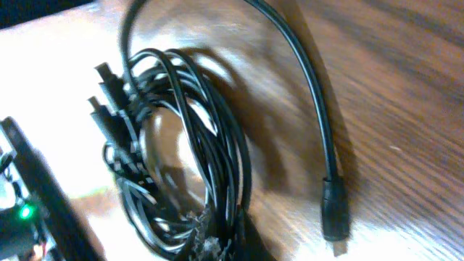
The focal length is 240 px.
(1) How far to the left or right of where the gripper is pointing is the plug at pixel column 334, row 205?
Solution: 0.035 m to the right
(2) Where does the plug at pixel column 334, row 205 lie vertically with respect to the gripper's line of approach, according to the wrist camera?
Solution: 0.015 m up
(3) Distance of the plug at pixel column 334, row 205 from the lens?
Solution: 0.079 m
